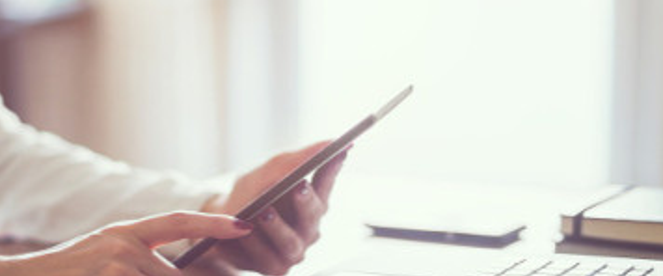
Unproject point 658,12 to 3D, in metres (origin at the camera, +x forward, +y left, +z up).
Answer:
(2.87, -0.69, 0.27)

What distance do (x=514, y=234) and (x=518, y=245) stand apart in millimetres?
28

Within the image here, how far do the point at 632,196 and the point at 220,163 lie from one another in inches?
82.4

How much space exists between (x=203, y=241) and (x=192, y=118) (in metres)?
2.21

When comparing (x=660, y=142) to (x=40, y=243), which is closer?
(x=40, y=243)

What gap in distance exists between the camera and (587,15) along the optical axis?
10.1ft

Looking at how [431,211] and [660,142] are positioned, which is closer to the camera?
[431,211]

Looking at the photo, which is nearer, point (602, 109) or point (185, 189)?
point (185, 189)

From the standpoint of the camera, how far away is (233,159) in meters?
3.27

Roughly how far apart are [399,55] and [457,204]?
1.99 metres

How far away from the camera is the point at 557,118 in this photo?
10.4ft

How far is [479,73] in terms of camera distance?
3242 millimetres

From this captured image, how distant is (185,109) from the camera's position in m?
3.13

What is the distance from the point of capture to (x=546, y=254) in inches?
40.8

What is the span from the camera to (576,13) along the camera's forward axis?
122 inches

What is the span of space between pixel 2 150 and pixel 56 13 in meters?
1.66

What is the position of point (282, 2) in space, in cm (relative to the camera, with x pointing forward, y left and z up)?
(327, 12, 33)

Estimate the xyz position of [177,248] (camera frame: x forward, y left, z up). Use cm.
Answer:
(114, 13, -10)

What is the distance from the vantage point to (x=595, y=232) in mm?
1162

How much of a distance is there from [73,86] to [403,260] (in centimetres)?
222

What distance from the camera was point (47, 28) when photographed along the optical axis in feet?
10.1
